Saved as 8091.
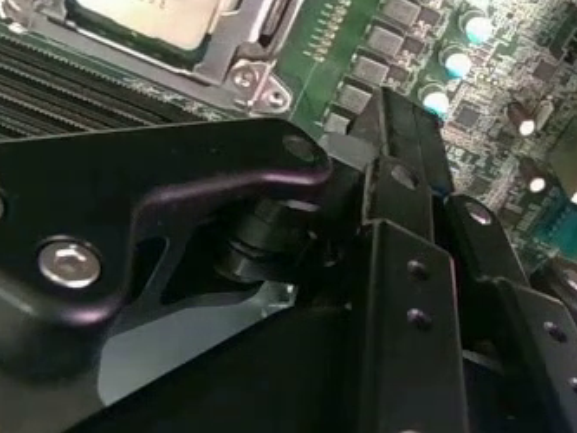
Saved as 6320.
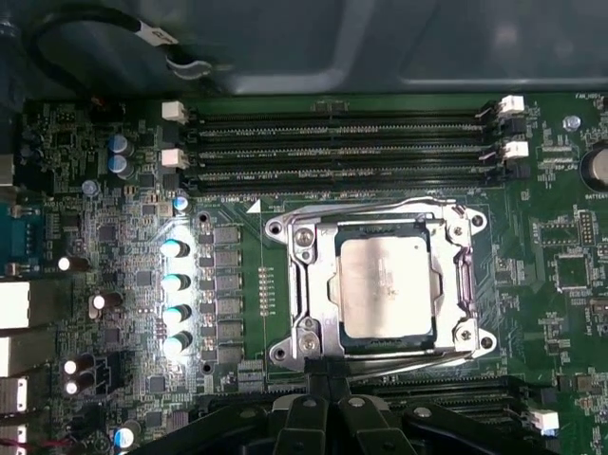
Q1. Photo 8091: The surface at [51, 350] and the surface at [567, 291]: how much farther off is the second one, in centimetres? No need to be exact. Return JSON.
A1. {"answer_cm": 4}

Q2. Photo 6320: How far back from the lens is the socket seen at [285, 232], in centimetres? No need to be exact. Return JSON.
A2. {"answer_cm": 17}

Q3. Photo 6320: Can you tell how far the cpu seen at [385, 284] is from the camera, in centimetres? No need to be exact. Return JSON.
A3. {"answer_cm": 17}

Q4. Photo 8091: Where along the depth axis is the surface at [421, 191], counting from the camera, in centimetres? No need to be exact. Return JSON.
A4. {"answer_cm": 12}

